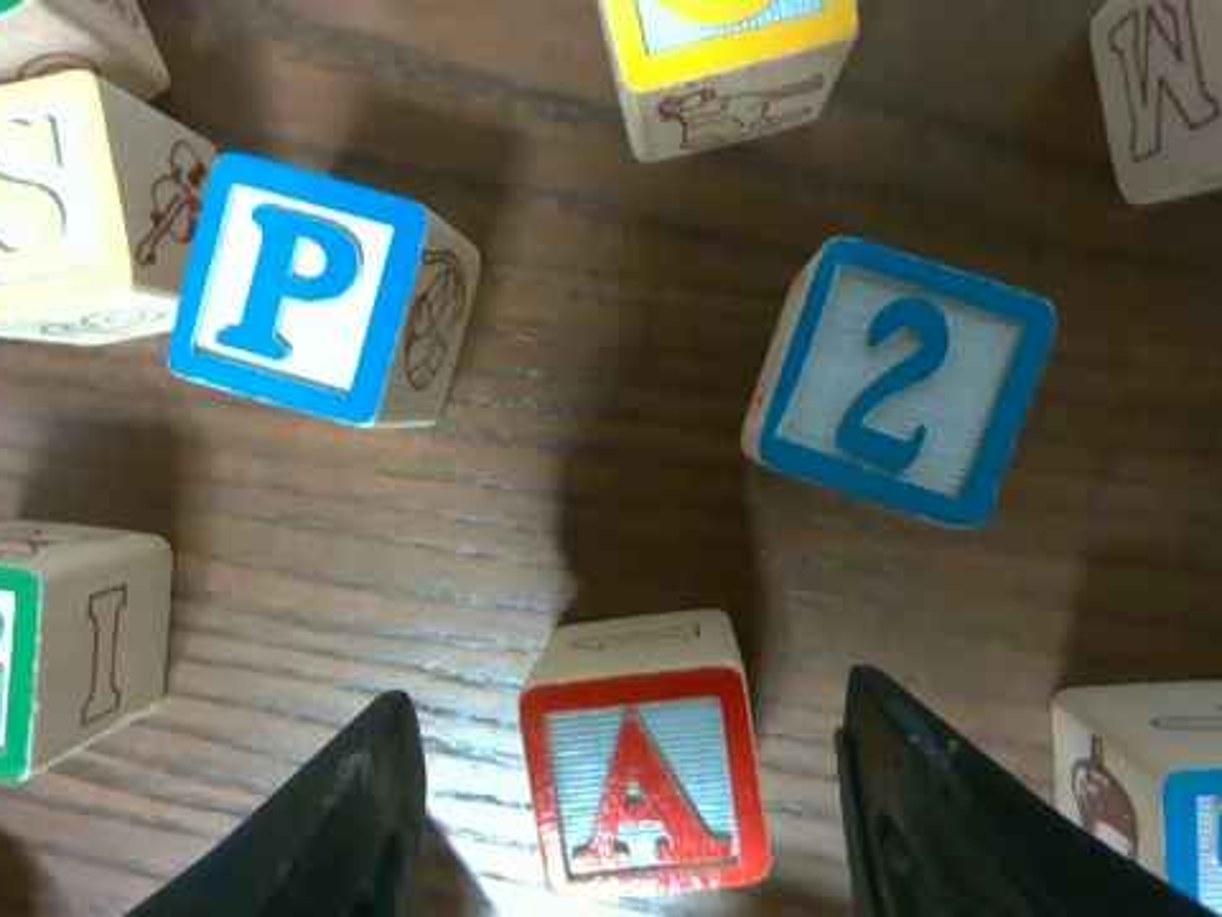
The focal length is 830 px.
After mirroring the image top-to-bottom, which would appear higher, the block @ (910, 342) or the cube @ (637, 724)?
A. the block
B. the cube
B.
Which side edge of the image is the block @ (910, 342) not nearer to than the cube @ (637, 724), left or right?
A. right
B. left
B.
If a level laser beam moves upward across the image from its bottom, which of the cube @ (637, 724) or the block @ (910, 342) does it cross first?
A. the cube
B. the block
A.
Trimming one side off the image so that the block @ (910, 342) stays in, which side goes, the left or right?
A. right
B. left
B.
